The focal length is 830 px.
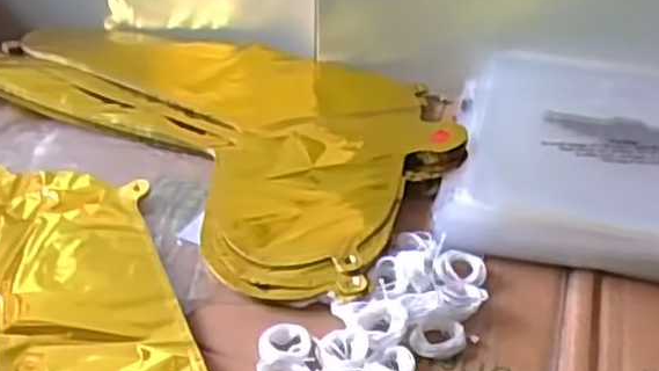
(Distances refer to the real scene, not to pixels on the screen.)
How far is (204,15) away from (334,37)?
0.15 meters

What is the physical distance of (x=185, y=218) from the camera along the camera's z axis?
0.55m

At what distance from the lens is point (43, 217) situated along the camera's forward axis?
1.791 ft

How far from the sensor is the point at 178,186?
581mm

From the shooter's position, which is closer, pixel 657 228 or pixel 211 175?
pixel 657 228

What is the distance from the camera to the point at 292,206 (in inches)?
21.13

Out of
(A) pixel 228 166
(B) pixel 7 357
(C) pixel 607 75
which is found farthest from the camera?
(C) pixel 607 75

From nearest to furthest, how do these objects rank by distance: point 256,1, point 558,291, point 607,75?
point 558,291
point 607,75
point 256,1

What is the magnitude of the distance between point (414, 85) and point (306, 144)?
0.428 feet

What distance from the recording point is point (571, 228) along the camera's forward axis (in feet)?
1.64

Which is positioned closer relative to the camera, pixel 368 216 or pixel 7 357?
pixel 7 357

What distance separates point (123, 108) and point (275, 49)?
166mm

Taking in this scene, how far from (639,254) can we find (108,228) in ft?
1.08

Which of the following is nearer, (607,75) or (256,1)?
(607,75)

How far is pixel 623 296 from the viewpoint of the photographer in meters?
0.50

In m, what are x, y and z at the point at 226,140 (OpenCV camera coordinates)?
(-0.077, -0.033, 0.618)

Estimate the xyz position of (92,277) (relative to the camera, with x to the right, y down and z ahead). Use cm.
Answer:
(-14.3, 5.5, 49.5)

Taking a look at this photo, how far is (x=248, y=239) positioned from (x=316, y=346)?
9.4 cm

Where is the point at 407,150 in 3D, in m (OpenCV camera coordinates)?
(0.054, -0.025, 0.582)

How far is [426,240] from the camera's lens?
0.52m

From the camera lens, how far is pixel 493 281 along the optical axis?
1.668ft

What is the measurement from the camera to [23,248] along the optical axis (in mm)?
519

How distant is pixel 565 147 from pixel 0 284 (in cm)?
37.8
